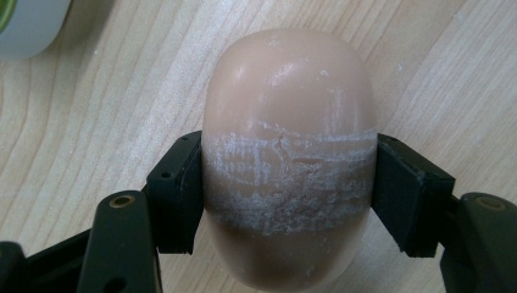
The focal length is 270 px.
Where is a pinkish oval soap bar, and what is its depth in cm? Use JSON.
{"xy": [289, 137], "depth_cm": 6.5}
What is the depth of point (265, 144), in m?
0.066
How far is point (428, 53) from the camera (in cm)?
10.2
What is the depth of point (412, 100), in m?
0.106
